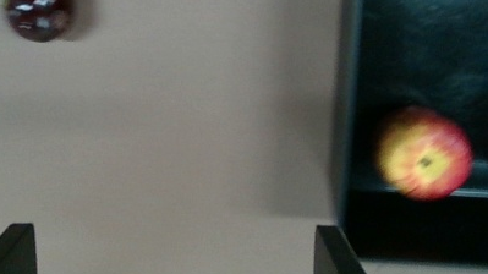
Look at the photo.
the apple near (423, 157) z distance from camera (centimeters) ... 36.7
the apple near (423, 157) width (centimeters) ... 7.4
